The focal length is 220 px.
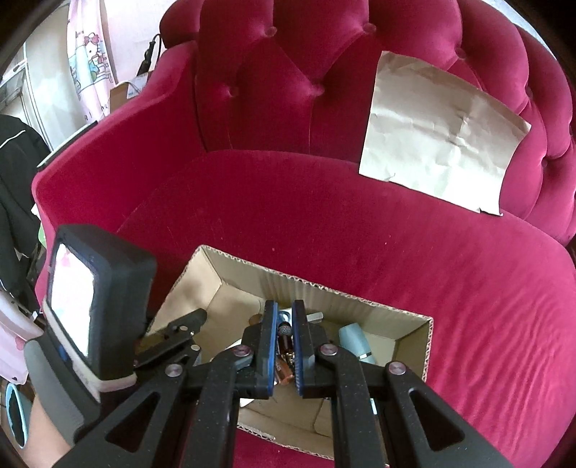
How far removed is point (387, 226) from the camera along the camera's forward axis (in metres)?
0.275

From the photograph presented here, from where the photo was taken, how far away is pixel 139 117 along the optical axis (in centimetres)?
30.0

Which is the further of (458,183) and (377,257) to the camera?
(458,183)

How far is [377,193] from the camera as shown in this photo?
31.3cm

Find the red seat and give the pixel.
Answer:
(359, 223)

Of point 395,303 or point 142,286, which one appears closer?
point 142,286

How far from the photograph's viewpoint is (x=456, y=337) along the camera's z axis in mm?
176

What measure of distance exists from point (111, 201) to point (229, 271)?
0.298m

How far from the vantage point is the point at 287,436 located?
141mm

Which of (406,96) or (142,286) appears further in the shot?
(406,96)

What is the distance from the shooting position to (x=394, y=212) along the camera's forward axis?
0.943ft

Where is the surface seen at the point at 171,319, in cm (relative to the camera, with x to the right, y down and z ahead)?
(-9.9, 6.2, 17.1)

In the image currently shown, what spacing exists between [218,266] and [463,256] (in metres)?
0.313

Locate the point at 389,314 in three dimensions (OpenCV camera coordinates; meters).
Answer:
(0.080, 0.049, 0.150)

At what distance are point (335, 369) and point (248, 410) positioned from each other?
0.152 meters

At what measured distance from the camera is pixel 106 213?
301mm

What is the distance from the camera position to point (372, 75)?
259mm

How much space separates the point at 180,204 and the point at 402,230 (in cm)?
34.9

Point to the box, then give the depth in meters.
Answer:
(322, 290), 0.161 meters
